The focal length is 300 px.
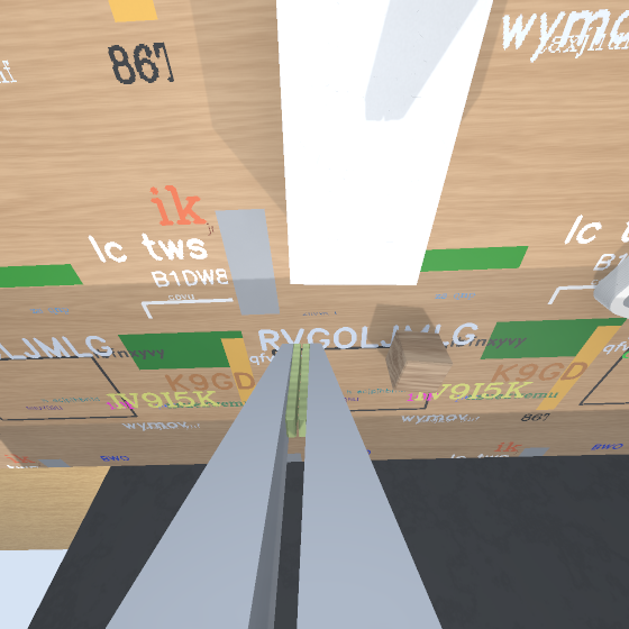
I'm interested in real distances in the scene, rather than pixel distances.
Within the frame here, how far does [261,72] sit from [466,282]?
187 mm

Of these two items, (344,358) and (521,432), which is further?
(521,432)

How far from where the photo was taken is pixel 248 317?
0.246 metres

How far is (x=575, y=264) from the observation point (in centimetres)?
21.5

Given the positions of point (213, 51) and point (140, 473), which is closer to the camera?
point (213, 51)

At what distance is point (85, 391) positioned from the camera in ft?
1.009

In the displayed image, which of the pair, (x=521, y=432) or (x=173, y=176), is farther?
(x=521, y=432)

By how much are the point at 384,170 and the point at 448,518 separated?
71.2 cm

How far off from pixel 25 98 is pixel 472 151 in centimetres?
23.9

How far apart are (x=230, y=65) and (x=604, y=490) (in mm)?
942

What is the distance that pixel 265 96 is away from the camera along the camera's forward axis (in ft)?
0.501

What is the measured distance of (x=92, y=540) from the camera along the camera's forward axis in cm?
59.3

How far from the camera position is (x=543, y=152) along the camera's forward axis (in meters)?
0.169

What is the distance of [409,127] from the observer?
4.11 inches

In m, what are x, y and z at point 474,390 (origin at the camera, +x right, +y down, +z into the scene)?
(0.166, 0.078, 0.309)

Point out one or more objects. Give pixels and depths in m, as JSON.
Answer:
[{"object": "cube", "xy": [417, 362], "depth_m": 0.227}, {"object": "block", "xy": [370, 129], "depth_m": 0.105}]

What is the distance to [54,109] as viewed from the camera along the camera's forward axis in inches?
6.14

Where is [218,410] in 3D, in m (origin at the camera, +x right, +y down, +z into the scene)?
(-0.106, 0.106, 0.330)
